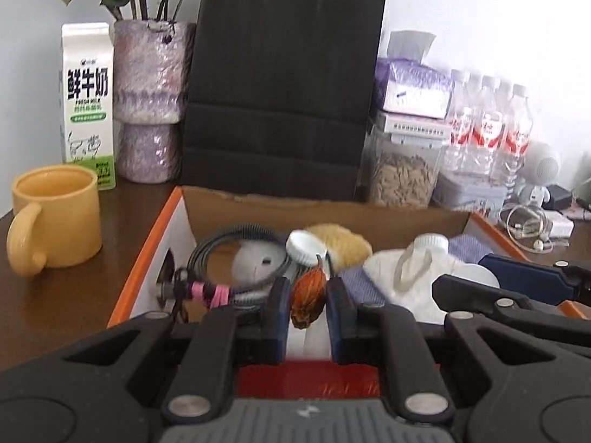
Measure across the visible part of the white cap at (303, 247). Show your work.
True size ≈ 2.5 cm
Endpoints: (288, 238), (317, 256)
Size in pixels = √((317 − 288)² + (256 − 238)²) = 34 px
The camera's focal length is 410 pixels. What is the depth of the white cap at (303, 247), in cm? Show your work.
Distance = focal length × true size / size in pixels = 410 × 2.5 / 34 = 30.1 cm
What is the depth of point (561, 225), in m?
0.58
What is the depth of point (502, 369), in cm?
6.5
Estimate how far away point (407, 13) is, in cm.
61.7
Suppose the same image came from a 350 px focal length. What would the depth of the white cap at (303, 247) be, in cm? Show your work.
Distance = focal length × true size / size in pixels = 350 × 2.5 / 34 = 25.7 cm
